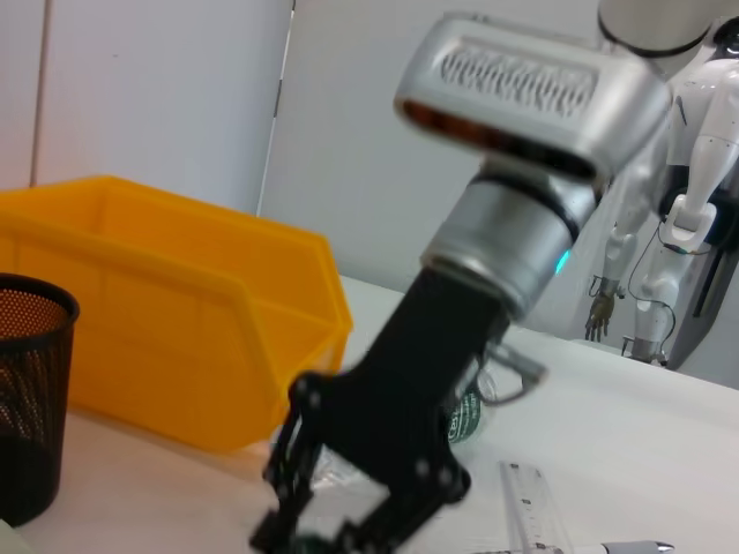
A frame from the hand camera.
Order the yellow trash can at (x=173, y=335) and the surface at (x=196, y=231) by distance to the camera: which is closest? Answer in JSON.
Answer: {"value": "yellow trash can at (x=173, y=335)"}
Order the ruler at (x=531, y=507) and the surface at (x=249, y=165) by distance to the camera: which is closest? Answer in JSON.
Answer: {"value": "ruler at (x=531, y=507)"}
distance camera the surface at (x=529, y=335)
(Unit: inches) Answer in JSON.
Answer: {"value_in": 30.9}
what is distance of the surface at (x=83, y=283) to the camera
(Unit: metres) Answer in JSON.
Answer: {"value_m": 0.419}
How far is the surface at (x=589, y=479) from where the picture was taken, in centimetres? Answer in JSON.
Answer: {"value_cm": 51.0}
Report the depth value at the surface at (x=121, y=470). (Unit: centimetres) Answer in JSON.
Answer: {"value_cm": 40.7}
